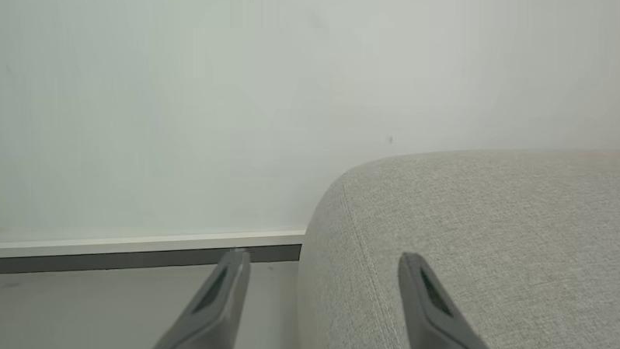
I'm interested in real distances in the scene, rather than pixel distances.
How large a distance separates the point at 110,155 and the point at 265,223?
0.884 feet

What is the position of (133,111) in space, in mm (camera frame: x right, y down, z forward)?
(-257, -89, 585)

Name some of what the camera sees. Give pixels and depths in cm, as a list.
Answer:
- baseboard (64, 249): 66.8 cm

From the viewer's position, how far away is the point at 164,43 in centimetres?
54.8

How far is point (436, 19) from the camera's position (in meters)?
0.56

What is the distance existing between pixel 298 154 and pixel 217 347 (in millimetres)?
567

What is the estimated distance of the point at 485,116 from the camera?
640 mm

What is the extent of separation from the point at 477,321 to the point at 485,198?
0.13m

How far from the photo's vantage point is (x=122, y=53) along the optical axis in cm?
54.9

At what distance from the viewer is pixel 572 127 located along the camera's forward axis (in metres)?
0.66

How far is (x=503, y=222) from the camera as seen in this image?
27.2cm

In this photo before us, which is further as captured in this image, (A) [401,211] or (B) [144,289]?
(B) [144,289]

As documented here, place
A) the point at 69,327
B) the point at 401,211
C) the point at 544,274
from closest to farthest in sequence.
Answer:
the point at 544,274, the point at 401,211, the point at 69,327

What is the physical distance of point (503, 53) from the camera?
591 millimetres

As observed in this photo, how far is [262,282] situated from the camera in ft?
2.27

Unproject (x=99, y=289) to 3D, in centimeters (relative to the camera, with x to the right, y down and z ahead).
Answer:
(-37.5, 20.4, 66.4)

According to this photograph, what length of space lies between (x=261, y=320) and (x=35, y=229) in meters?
0.42

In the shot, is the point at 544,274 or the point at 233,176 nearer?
the point at 544,274
